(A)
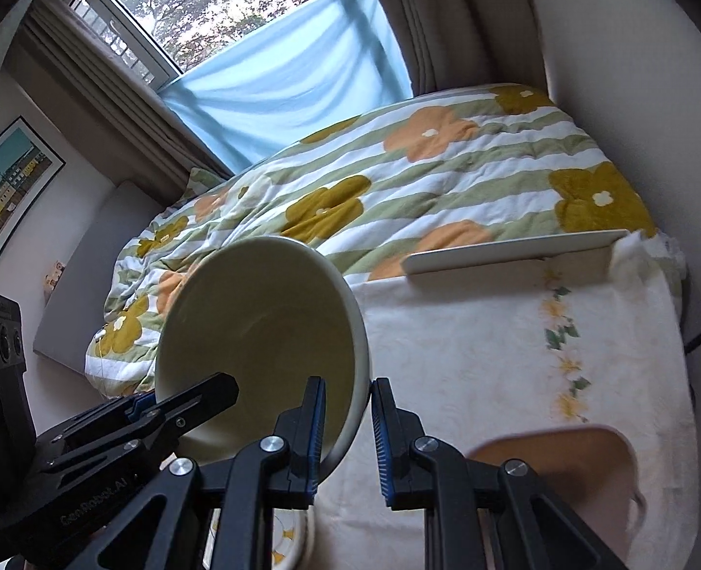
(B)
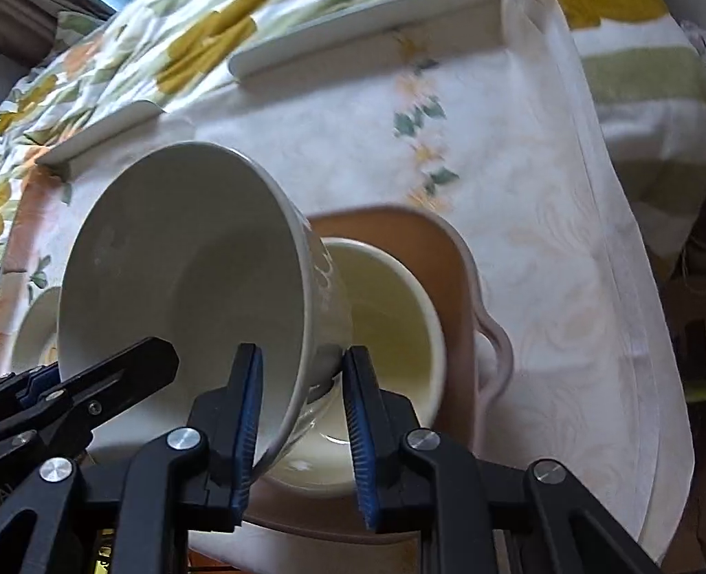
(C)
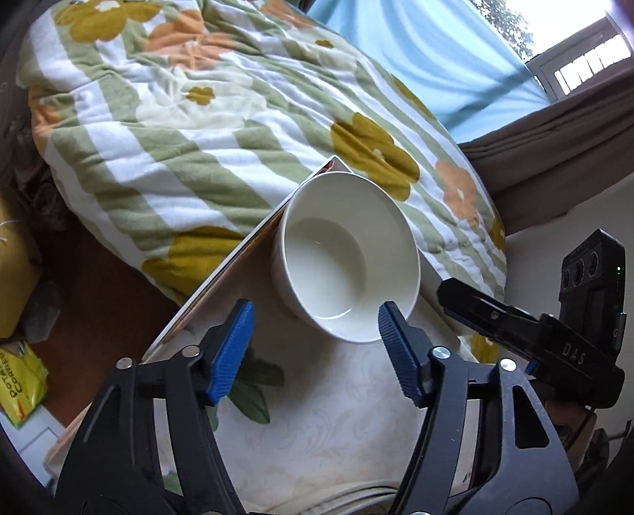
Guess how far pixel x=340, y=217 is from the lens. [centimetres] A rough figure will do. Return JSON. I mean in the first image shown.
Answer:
{"answer_cm": 75}
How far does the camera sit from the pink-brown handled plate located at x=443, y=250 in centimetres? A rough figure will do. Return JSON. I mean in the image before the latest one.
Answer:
{"answer_cm": 18}
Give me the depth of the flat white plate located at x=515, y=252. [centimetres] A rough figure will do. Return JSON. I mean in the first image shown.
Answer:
{"answer_cm": 27}
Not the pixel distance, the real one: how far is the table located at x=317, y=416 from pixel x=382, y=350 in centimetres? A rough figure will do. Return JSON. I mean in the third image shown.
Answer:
{"answer_cm": 8}
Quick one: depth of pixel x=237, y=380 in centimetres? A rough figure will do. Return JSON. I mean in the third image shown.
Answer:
{"answer_cm": 13}
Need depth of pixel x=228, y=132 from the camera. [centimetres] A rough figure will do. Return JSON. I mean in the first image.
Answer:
{"answer_cm": 136}
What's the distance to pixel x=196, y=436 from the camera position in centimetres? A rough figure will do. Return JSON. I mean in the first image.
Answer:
{"answer_cm": 12}
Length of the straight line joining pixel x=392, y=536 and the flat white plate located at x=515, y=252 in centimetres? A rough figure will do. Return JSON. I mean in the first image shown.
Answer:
{"answer_cm": 30}
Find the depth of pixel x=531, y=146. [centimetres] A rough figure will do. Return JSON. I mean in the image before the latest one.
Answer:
{"answer_cm": 23}
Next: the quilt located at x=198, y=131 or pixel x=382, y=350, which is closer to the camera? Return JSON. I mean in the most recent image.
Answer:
{"answer": "pixel x=382, y=350"}
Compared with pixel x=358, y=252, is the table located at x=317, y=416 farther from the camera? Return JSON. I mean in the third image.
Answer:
{"answer": false}
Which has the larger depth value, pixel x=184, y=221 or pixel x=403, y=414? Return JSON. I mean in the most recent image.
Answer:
{"answer": "pixel x=184, y=221"}
